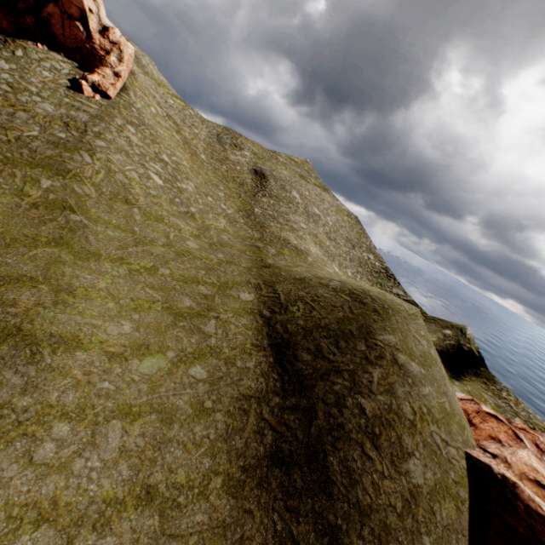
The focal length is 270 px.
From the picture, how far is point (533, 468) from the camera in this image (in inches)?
686

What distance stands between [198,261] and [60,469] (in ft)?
48.6

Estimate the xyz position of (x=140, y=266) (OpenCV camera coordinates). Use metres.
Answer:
(-8.93, -0.43, 18.50)

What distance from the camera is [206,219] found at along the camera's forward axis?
2811 cm

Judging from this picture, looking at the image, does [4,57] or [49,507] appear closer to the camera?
[49,507]

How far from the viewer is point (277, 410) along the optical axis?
1473 cm

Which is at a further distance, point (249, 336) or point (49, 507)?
point (249, 336)

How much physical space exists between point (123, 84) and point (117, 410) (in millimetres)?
35311

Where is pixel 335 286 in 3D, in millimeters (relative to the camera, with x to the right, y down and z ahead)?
(5238, 1160, 22500)

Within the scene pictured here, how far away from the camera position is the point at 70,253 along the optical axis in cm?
1611

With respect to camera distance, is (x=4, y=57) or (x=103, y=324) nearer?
(x=103, y=324)

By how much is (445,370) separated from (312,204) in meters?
30.5

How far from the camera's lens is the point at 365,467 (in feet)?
44.7

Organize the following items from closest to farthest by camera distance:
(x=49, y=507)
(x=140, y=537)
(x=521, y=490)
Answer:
1. (x=49, y=507)
2. (x=140, y=537)
3. (x=521, y=490)

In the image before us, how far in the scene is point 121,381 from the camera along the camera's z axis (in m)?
13.2

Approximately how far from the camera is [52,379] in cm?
1177

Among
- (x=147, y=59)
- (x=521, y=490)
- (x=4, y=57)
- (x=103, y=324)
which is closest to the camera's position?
(x=103, y=324)

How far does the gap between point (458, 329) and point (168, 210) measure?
37.8m

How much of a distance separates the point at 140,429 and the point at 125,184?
18.6 m

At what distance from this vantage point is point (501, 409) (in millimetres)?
28781

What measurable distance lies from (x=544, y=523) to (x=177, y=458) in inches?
773

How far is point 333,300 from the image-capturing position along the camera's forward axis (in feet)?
67.6

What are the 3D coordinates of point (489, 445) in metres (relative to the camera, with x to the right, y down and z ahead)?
(14.80, 11.83, 18.61)
